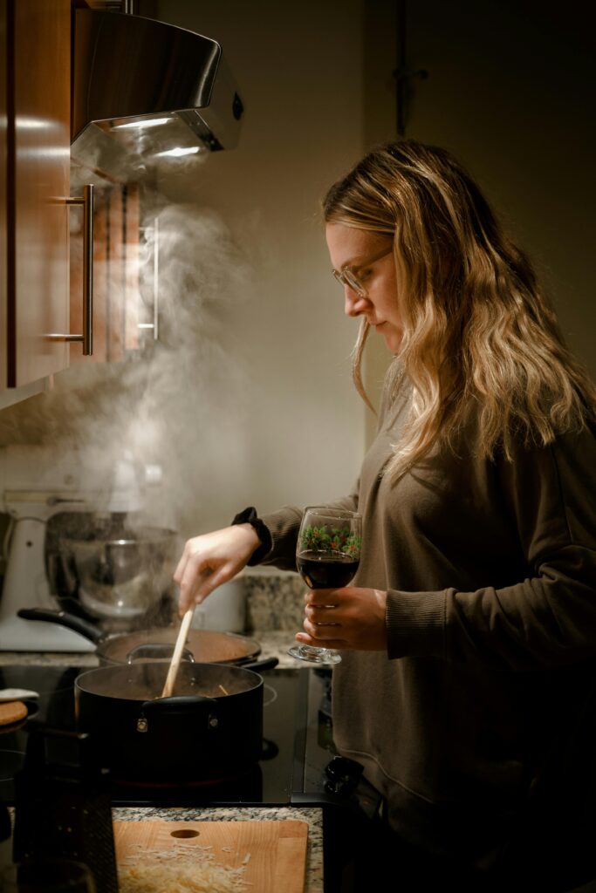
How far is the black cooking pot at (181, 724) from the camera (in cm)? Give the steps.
Edge pixels: (77, 721), (263, 721)
Actual size ≈ 26.8 cm
Apparent size = 263 - 77 = 186 px
Focal length ≈ 900 px
Depth = focal length * actual size / apparent size = 900 * 26.8 / 186 = 129.7 cm
